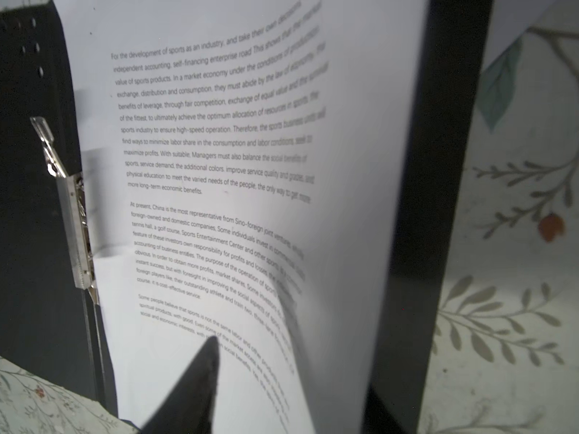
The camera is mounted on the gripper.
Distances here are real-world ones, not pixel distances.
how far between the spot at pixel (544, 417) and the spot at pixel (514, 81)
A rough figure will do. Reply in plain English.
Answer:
In the real scene, the spot at pixel (544, 417) and the spot at pixel (514, 81) are separated by 0.13 m, point to point.
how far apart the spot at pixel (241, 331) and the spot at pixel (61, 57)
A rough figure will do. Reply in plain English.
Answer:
The distance separating the spot at pixel (241, 331) and the spot at pixel (61, 57) is roughly 0.21 m.
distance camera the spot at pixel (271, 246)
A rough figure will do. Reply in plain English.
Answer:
Judging by eye, the spot at pixel (271, 246) is 0.13 m from the camera.
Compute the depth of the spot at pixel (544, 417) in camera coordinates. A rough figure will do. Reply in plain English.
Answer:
Seen from the camera, the spot at pixel (544, 417) lies at a depth of 0.12 m.
